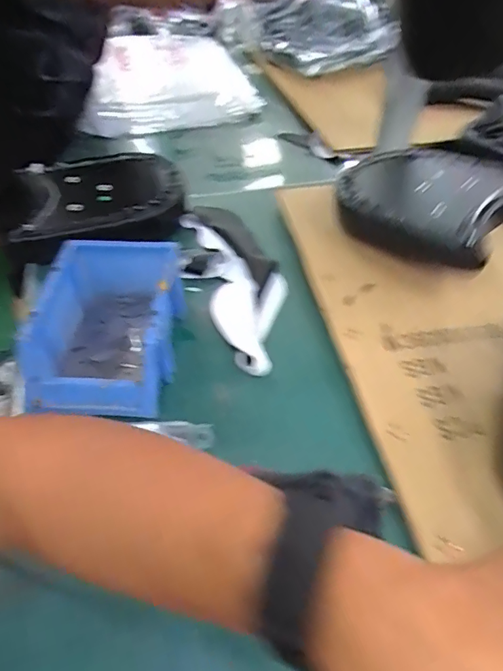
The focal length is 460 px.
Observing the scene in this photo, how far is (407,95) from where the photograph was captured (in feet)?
2.008

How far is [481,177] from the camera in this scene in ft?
1.781

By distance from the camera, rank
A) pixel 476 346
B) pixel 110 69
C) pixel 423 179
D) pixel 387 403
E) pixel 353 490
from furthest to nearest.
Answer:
pixel 110 69, pixel 423 179, pixel 476 346, pixel 387 403, pixel 353 490

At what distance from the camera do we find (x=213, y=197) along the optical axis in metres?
0.675

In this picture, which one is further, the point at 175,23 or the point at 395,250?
the point at 175,23

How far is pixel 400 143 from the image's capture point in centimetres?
66.7

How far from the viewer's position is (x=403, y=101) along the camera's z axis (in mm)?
619

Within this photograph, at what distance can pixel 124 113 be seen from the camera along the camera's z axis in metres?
0.795

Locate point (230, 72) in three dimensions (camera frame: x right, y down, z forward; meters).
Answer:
(-0.045, -0.574, 1.014)

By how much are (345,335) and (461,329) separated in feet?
0.402

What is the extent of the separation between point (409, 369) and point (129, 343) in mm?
285

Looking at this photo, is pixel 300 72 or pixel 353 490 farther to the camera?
pixel 300 72

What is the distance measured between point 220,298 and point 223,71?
0.731m

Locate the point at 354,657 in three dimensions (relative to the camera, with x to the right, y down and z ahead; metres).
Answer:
(0.031, 0.097, 0.140)

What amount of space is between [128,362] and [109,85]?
0.687 metres

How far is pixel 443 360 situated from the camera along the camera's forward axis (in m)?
0.455

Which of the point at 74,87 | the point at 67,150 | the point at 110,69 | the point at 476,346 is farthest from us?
the point at 67,150

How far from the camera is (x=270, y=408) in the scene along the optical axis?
487 mm

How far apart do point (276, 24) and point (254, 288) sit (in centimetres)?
71.8

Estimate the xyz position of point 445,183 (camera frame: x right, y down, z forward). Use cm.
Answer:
(23.1, -18.1, 55.5)

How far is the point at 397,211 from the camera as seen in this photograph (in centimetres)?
52.4

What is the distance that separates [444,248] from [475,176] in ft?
0.407

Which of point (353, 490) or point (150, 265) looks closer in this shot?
point (353, 490)
